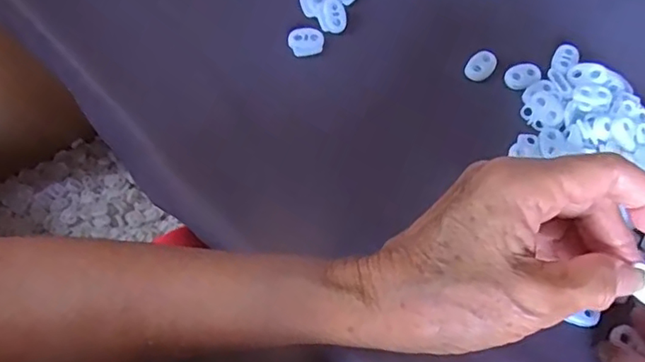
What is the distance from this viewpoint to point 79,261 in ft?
0.82

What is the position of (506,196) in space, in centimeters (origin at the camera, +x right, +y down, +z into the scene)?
(7.1, 0.6, 21.5)

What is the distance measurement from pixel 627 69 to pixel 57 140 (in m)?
0.76

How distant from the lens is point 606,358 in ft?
0.94

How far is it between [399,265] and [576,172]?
7.8 cm

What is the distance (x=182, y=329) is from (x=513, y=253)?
140mm

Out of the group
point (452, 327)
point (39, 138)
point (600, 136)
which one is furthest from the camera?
point (39, 138)

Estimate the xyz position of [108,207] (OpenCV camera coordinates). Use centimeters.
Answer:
(-29.8, 3.7, 78.4)

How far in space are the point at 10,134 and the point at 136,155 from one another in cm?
54.8

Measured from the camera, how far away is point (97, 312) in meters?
0.24

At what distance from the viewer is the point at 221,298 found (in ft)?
0.77

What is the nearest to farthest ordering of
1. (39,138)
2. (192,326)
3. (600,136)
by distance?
1. (192,326)
2. (600,136)
3. (39,138)

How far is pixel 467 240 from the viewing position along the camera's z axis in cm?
21.6

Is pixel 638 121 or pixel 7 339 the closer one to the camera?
pixel 7 339

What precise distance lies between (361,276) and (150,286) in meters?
0.09

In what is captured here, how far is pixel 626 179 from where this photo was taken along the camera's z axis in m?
0.22

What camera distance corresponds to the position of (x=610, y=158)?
222 millimetres

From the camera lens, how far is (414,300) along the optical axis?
214 millimetres

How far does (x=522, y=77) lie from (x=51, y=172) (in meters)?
0.73

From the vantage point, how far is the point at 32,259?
0.25 metres

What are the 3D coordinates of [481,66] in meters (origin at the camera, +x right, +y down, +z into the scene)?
(0.100, -0.071, 0.352)

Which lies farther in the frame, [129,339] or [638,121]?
[638,121]

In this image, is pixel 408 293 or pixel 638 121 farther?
pixel 638 121
